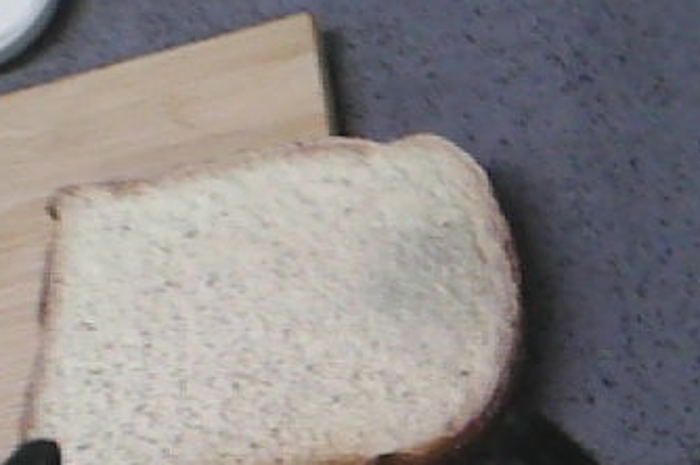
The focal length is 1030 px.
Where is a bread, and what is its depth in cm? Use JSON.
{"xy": [281, 325], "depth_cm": 28.1}
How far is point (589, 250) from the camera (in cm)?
30.3
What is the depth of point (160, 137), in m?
0.35
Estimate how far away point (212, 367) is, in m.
0.28
